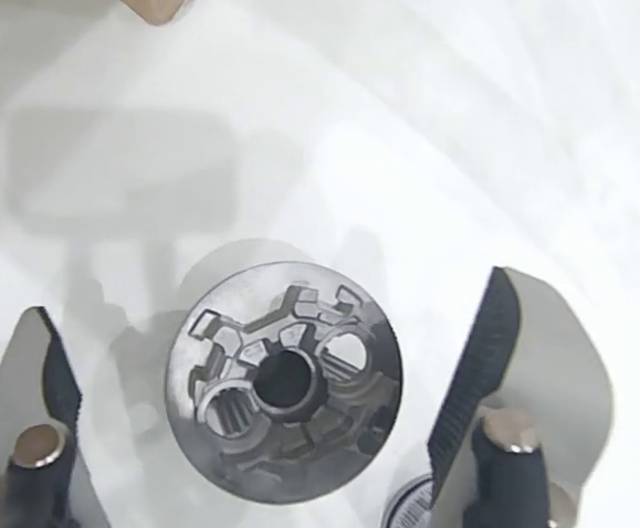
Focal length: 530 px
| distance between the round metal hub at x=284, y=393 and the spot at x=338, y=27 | 12.9 centimetres |
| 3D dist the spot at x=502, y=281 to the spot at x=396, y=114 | 10.2 centimetres |
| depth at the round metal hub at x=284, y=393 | 12.6 centimetres |
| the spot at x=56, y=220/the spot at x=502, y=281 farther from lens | The spot at x=56, y=220 |
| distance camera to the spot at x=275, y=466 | 12.4 centimetres |
